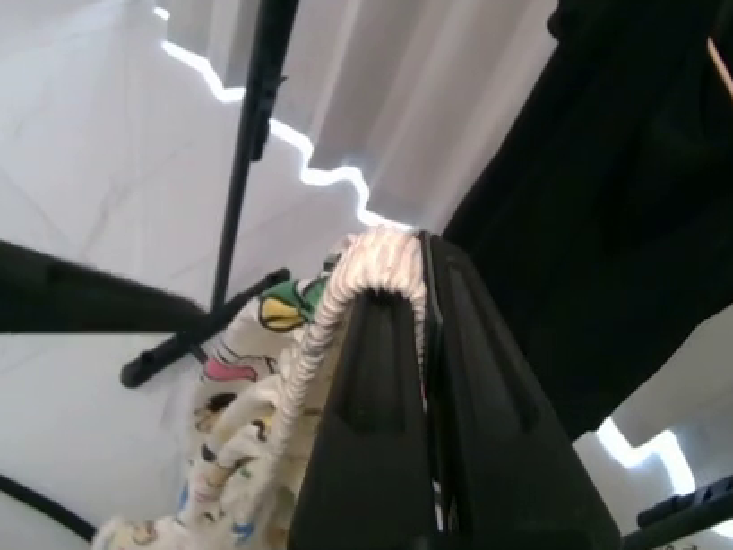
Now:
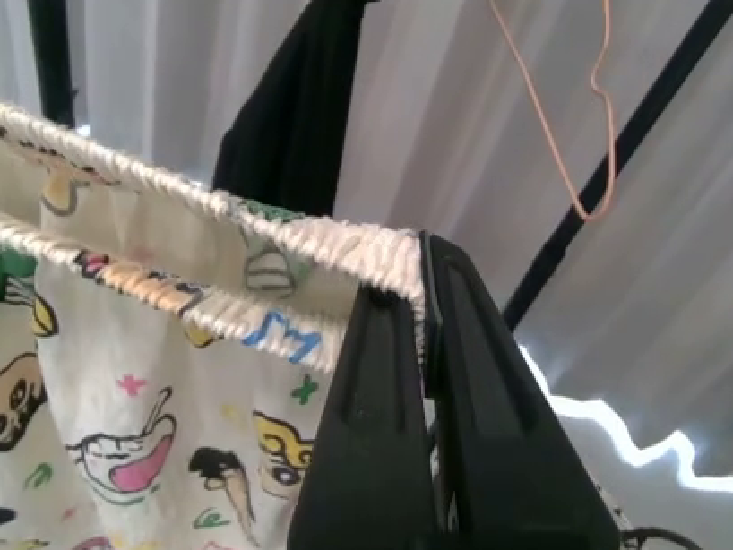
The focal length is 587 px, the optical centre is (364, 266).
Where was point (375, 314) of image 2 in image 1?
on the gripper
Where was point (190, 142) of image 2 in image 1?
[362, 130]
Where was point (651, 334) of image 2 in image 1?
out of view
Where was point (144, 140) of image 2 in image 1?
[313, 117]
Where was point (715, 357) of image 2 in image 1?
out of view
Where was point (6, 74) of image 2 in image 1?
[191, 22]
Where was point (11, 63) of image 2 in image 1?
[199, 12]
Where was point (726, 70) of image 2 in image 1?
out of view
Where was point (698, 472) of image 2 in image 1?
out of view
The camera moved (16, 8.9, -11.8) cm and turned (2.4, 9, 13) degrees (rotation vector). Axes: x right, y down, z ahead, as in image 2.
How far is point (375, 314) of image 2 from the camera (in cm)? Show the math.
Same point in image 1: it moves with the camera, so can't triangulate
Depth by eye ≈ 11.3 cm
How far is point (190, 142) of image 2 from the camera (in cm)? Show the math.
Same point in image 1: (362, 130)
Lens distortion: small
Corrected for the turn = (362, 130) rotated by (-2.4, -9, -13) degrees = (242, 168)
Shift in x = 242 − 190 = 52 px
Pixels from centre = 242 − 364 = -122 px
Depth = (focal length × move right − pixels from centre × move ahead) ÷ shift = (587 × 16 − (-122) × (-11.8)) ÷ 52 = (9392 − 1439.6) ÷ 52 = 7952.4 ÷ 52 = 152.9 cm
